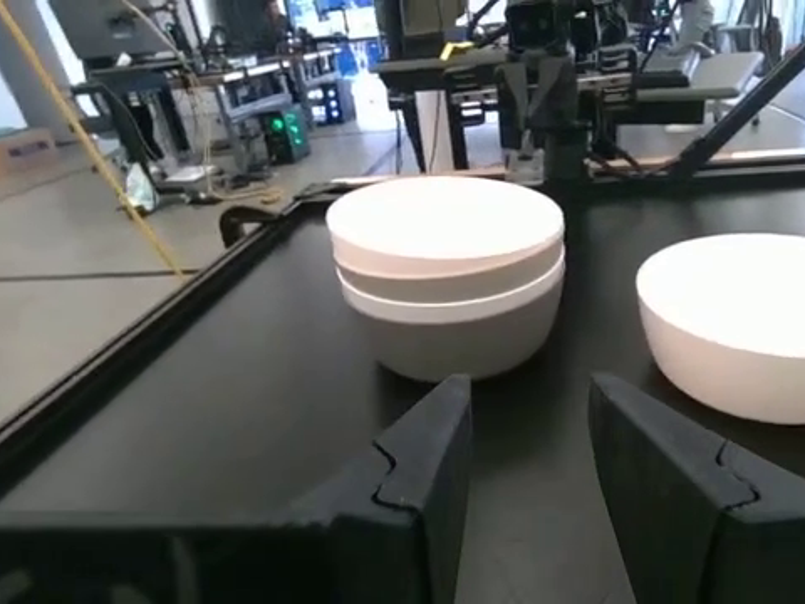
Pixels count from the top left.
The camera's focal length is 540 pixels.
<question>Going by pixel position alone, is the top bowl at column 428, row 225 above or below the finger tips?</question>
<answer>Above</answer>
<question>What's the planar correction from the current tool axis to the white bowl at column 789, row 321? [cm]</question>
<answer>Right 20.2 centimetres / down 8.2 centimetres</answer>
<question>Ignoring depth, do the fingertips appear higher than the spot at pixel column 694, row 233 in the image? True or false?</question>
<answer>False</answer>
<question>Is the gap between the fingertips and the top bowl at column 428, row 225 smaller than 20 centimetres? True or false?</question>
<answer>False</answer>
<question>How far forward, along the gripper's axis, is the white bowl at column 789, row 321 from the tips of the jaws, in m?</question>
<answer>Roughly 0.254 metres</answer>
